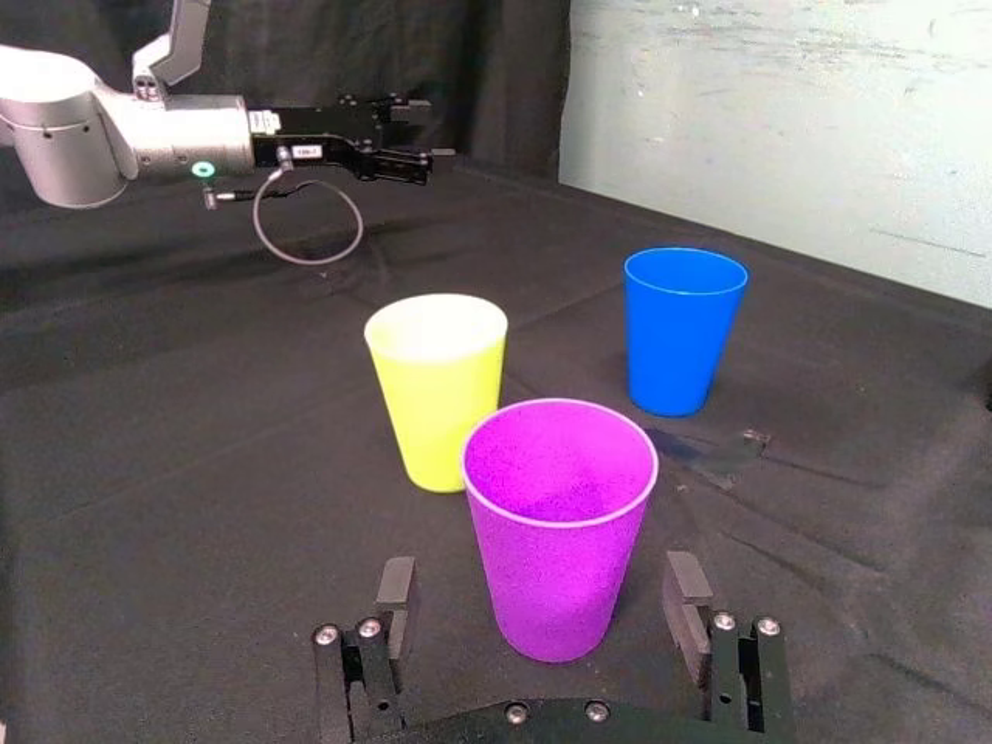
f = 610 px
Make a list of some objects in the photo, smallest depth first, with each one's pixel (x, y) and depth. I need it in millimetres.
purple plastic cup: [558, 490]; 241 mm
yellow plastic cup: [439, 360]; 246 mm
blue plastic cup: [682, 303]; 301 mm

